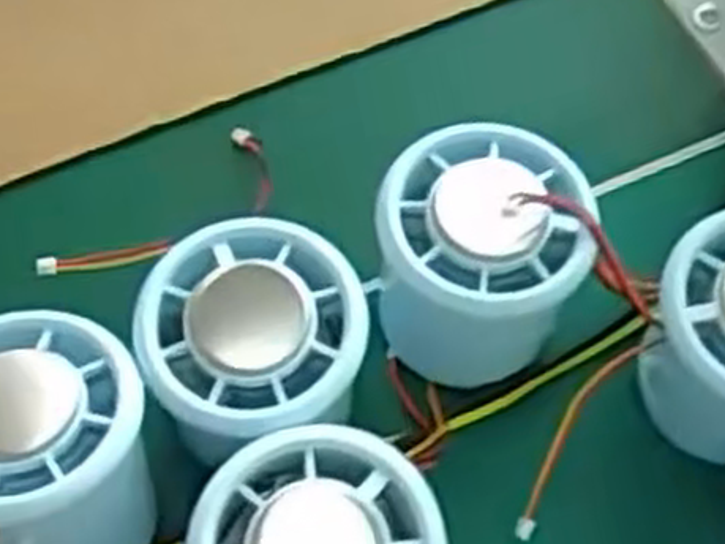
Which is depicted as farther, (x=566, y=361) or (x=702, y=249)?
(x=566, y=361)

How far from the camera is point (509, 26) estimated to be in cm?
42.4

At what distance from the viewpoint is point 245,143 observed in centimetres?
39.9

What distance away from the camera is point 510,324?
0.359 meters

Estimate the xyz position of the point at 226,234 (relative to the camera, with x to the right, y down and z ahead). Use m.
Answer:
(-0.034, -0.009, 0.323)

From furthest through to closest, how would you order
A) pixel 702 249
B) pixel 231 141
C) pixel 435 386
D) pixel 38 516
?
pixel 231 141 > pixel 435 386 > pixel 702 249 > pixel 38 516

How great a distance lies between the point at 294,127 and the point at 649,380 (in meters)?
0.139

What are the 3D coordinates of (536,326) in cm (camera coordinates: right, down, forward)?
(4.9, 1.5, 35.9)

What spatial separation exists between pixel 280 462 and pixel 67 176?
0.146 m

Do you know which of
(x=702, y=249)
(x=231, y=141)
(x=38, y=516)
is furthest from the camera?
(x=231, y=141)

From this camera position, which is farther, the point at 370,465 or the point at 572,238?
the point at 572,238

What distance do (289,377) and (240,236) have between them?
3.8 cm

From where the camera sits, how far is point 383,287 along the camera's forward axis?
0.380 m

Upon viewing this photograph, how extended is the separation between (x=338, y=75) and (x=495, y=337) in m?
0.107

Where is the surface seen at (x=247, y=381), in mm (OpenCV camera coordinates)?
(-28, 27, 312)

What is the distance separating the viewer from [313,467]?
0.967ft

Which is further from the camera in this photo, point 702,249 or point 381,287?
point 381,287

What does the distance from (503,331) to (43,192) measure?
0.490 ft

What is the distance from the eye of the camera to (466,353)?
36.3 cm

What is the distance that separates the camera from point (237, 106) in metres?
0.403

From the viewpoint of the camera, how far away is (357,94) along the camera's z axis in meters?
0.415

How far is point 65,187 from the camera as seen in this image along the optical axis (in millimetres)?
398

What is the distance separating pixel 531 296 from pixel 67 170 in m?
0.160
